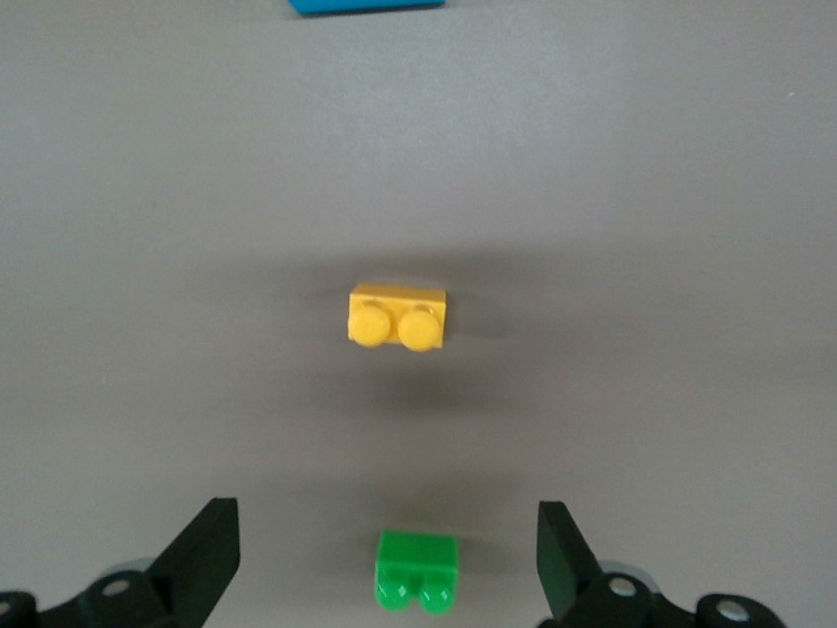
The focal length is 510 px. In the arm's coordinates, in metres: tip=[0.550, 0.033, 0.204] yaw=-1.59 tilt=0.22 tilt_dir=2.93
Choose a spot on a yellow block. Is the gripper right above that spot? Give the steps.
Yellow block: at (394, 314)
Where the gripper would land: (416, 340)
Offset right in the image ~ -0.014 m
Offset up in the image ~ 0.014 m
Image right, in the arm's axes = (cos(yaw), sin(yaw)) = (cos(-1.59), sin(-1.59)) = (-0.019, -1.000)
Image up, in the arm's axes = (-sin(yaw), cos(yaw)) = (1.000, -0.019)
Move = offset right * image right + offset up * image up = -0.014 * (-0.019, -1.000) + 0.014 * (1.000, -0.019) = (0.014, 0.014) m
Target = tip + move = (0.550, 0.033) + (0.014, 0.014) = (0.564, 0.047) m
Distance to move = sqrt(0.014**2 + 0.014**2) = 0.01980 m
Lined up (within 0.02 m)? 0.01980 < 0.02, so yes
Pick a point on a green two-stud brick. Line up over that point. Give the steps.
Green two-stud brick: at (416, 565)
Where the gripper would land: (416, 340)
Offset right in the image ~ -0.004 m
Offset up in the image ~ -0.187 m
Image right, in the arm's axes = (cos(yaw), sin(yaw)) = (cos(-1.59), sin(-1.59)) = (-0.019, -1.000)
Image up, in the arm's axes = (-sin(yaw), cos(yaw)) = (1.000, -0.019)
Move = offset right * image right + offset up * image up = -0.004 * (-0.019, -1.000) + (-0.187) * (1.000, -0.019) = (-0.187, 0.008) m
Target = tip + move = (0.550, 0.033) + (-0.187, 0.008) = (0.363, 0.041) m
Distance to move = sqrt((-0.187)**2 + 0.008**2) = 0.187 m
Lined up already (within 0.02 m)? 0.187 >= 0.02, so no
